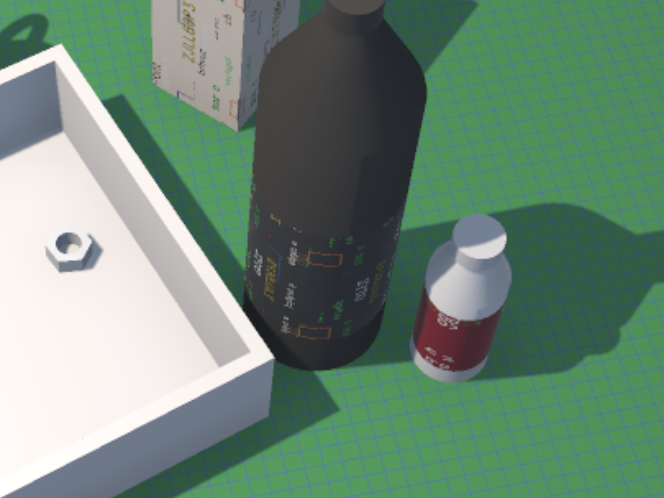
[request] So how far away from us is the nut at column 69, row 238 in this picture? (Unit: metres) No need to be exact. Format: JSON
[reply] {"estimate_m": 1.16}
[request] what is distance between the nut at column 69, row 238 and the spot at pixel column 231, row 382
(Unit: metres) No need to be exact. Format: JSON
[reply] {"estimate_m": 0.18}
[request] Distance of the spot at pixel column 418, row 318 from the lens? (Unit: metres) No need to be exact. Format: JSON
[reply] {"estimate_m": 1.11}
